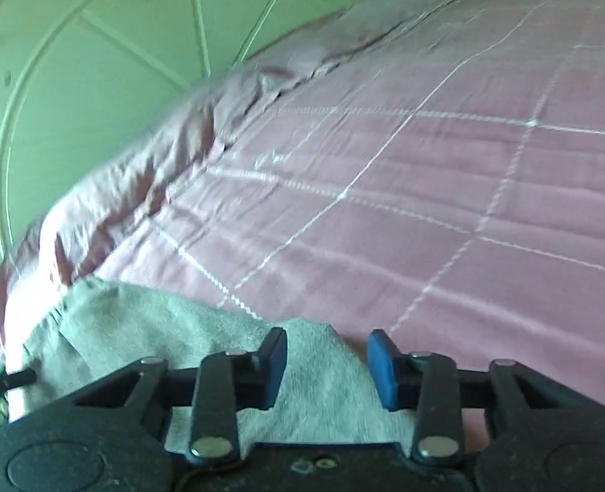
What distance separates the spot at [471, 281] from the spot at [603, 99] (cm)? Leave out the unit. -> 25.9
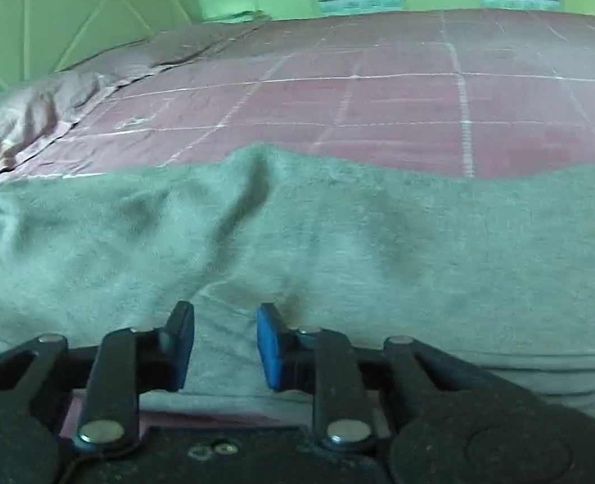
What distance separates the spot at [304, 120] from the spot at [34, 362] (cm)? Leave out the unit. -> 44.2
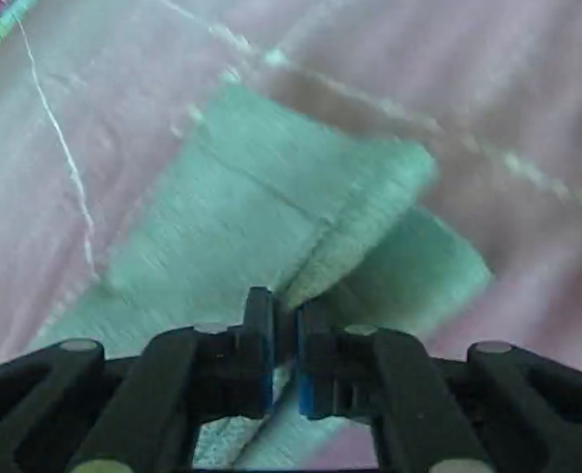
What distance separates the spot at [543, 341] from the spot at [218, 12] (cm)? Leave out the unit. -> 28.0
